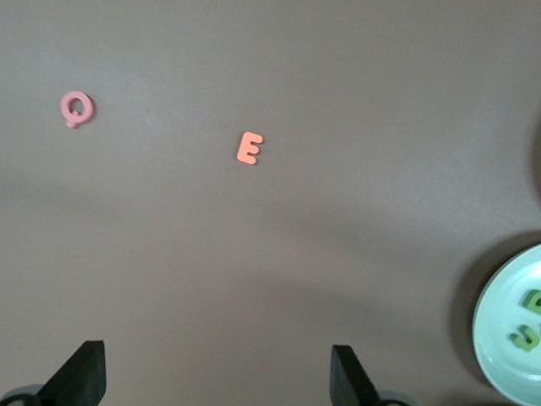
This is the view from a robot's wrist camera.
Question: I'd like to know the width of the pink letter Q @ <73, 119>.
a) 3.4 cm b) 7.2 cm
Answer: a) 3.4 cm

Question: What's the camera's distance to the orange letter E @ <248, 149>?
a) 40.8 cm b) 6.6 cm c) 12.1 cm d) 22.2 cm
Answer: a) 40.8 cm

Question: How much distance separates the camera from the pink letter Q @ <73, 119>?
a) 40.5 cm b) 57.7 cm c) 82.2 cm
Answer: a) 40.5 cm

